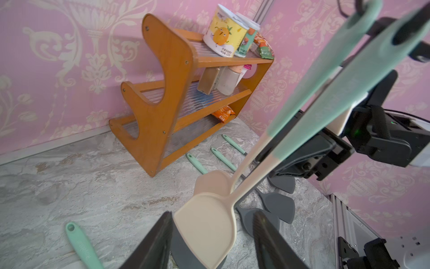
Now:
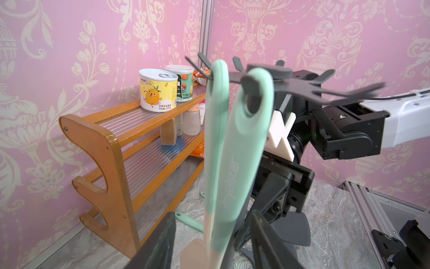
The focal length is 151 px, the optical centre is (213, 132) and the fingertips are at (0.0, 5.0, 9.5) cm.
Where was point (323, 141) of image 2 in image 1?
[365, 137]
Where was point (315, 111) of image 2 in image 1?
[374, 106]
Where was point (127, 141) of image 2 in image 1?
[202, 64]
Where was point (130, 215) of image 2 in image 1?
[169, 132]
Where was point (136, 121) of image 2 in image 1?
[202, 52]
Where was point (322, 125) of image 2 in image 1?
[374, 121]
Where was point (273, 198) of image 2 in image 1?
[312, 154]
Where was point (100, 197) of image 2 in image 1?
[146, 107]
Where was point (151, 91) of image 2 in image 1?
[223, 29]
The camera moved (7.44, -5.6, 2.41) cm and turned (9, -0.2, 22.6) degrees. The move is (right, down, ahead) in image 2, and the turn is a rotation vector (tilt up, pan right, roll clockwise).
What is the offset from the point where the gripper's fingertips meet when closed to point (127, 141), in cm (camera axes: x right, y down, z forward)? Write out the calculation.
In image 1: (202, 64)
Lens distortion: small
Without the rotation = (202, 64) rotated by (-9, 0.2, -22.6) degrees = (184, 99)
Shift in x = 184 - 127 = 57 px
Pixels from centre = 184 - 213 = -29 px
Depth = (focal length * move right - pixels from centre * move ahead) / shift = (151 * 7.44 - (-29) * 2.41) / 57 = (1123.44 - (-69.89)) / 57 = 1193.33 / 57 = 20.9 cm
Right of the camera = (x - centre x) * depth / focal length = (127 - 213) * 20.9 / 151 = -11.9 cm
Down from the camera = (y - centre y) * depth / focal length = (141 - 132) * 20.9 / 151 = 1.2 cm
From the fingertips = (right, down, depth) - fingertips = (-11.9, 1.2, 20.9) - (0.0, 5.0, 9.5) = (-11.9, -3.8, 11.4) cm
Would closing now pinch that exact spot? no
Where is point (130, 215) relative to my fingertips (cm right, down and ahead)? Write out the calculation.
In image 1: (169, 132)
Lens distortion: small
Without the rotation = (169, 132) rotated by (-9, 0.2, -22.6) degrees = (177, 173)
Shift in x = 177 - 130 = 47 px
Pixels from centre = 177 - 213 = -36 px
Depth = (focal length * move right - pixels from centre * move ahead) / shift = (151 * 7.44 - (-36) * 2.41) / 47 = (1123.44 - (-86.76)) / 47 = 1210.2 / 47 = 25.7 cm
Right of the camera ~ -14.2 cm
Down from the camera ~ 13.3 cm
From the fingertips = (right, down, depth) - fingertips = (-14.2, 13.3, 25.7) - (0.0, 5.0, 9.5) = (-14.2, 8.3, 16.2) cm
Would closing now pinch that exact spot? no
